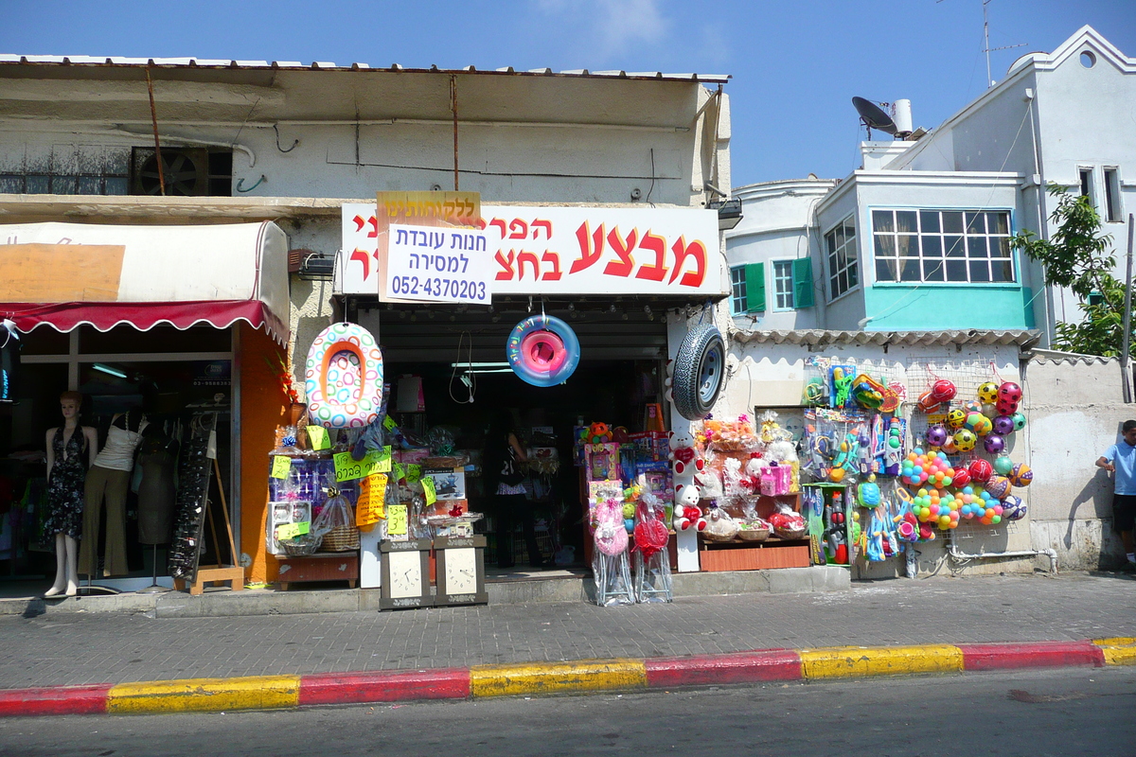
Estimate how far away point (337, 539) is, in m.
7.922
